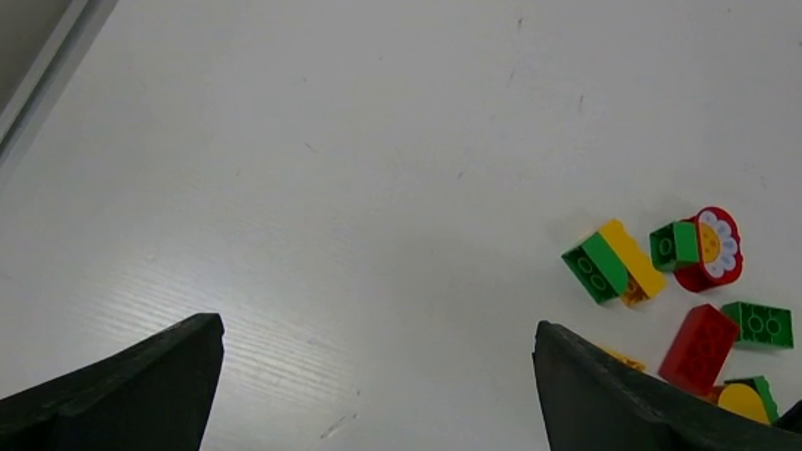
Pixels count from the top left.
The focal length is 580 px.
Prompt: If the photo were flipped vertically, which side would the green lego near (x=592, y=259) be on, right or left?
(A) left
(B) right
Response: B

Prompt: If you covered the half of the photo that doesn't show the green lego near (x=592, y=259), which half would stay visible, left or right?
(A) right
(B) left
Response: A

